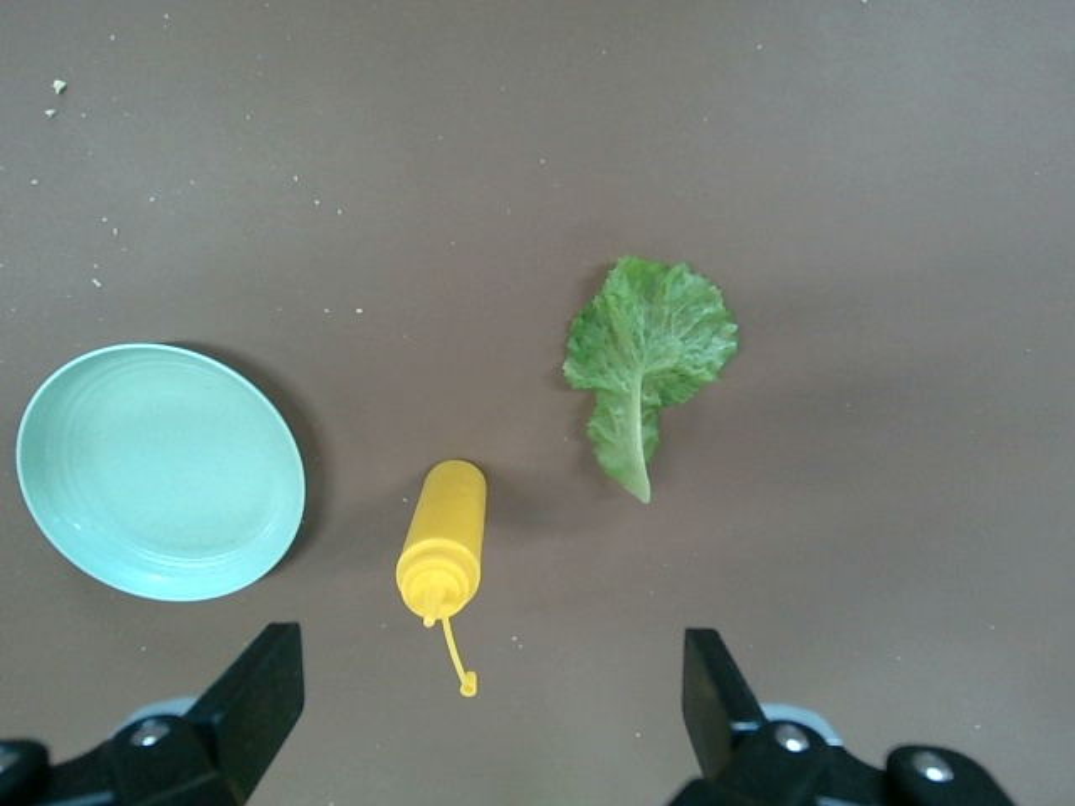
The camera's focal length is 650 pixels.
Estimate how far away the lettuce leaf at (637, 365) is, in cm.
46.4
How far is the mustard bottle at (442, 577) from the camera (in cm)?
35.2
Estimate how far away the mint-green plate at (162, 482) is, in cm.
44.9
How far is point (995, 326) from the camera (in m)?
0.484
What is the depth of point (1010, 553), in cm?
54.1
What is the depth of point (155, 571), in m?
0.493
